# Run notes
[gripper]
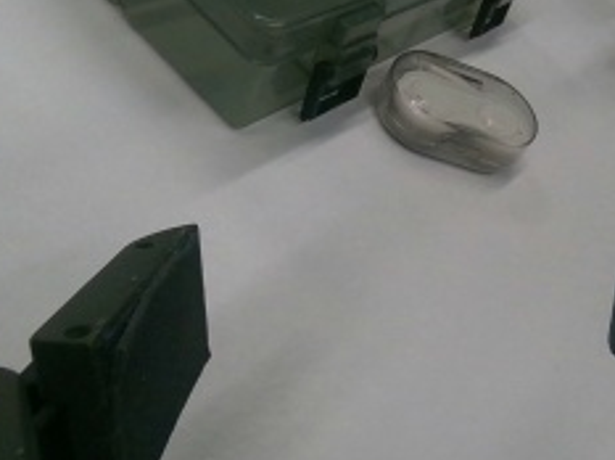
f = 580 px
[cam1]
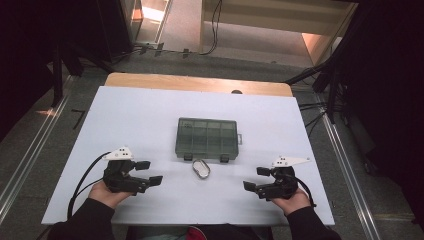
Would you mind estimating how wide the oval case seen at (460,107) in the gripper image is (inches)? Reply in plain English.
The physical width of the oval case seen at (460,107) in the gripper image comes out to 2.5in.
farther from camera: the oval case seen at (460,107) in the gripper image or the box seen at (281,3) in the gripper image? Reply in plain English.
Given the oval case seen at (460,107) in the gripper image and the box seen at (281,3) in the gripper image, the farther one from the lens is the oval case.
